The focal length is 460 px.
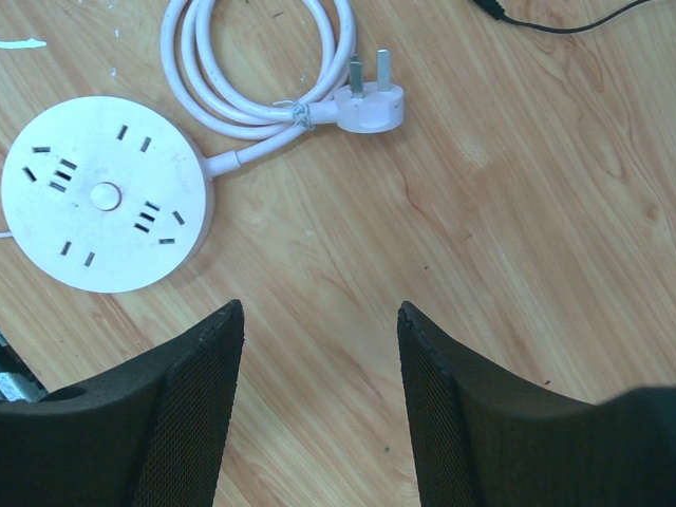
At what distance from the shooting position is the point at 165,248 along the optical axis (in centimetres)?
23.7

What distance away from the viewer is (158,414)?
0.253 feet

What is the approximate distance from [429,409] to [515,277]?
20.6cm

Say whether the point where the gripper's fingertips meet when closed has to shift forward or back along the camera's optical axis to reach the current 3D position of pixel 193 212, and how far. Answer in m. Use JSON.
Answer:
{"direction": "forward", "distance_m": 0.088}

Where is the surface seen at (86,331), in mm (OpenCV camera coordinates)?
(-151, 47, 271)

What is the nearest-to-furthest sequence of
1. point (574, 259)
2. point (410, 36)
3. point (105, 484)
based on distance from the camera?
point (105, 484) < point (410, 36) < point (574, 259)

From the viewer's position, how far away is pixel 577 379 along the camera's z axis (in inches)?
11.36

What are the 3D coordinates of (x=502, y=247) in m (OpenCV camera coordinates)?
(0.099, -0.004, 0.275)

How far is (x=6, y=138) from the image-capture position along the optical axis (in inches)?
10.00

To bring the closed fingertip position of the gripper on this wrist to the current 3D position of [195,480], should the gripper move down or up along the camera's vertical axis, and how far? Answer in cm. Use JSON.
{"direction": "down", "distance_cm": 3.0}

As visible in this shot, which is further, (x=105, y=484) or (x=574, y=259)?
(x=574, y=259)

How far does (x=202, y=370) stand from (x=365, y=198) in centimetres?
18.3

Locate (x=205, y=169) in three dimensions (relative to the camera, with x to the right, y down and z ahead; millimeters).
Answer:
(-71, -45, 243)

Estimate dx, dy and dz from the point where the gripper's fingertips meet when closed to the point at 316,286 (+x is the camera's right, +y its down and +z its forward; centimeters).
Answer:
(-0.7, 0.1, 12.4)

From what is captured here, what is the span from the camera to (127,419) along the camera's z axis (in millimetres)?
66

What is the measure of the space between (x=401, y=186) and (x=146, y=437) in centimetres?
21.8

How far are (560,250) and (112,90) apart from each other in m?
0.28

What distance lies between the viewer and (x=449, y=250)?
274 mm

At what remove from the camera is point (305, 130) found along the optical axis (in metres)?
0.25

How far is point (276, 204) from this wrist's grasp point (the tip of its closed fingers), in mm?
129

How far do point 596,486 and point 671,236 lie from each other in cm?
30.2

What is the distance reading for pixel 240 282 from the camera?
0.889 feet

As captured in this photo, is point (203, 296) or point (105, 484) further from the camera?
point (203, 296)

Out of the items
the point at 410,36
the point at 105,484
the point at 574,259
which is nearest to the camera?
the point at 105,484

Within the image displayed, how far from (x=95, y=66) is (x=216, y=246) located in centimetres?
12.0

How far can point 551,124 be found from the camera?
266mm
